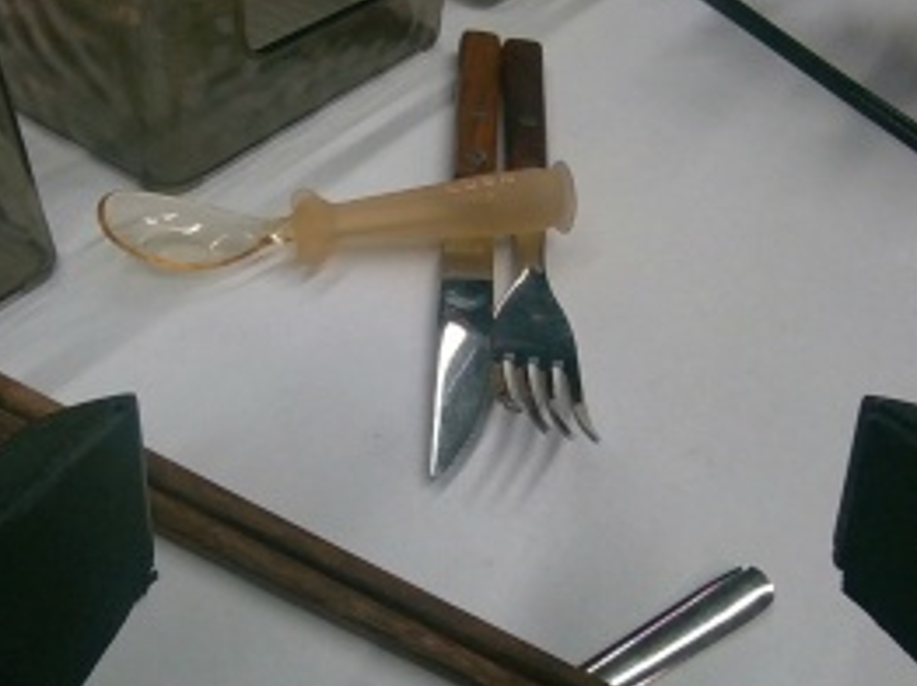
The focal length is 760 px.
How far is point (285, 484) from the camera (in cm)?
16.6
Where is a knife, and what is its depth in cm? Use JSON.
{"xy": [467, 260], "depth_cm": 21.4}
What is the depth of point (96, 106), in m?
0.215
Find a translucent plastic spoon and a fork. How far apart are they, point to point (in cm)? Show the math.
Translucent plastic spoon: at (180, 232), depth: about 21.2 cm
Fork: at (533, 348), depth: about 19.7 cm
Offset in the image plane: about 10.2 cm
Depth offset = 21.2 - 19.7 = 1.5 cm
Straight-line distance = sqrt(offset in the image plane^2 + depth offset^2) = sqrt(10.2^2 + 1.5^2) = 10.3 cm
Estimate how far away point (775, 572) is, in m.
0.166
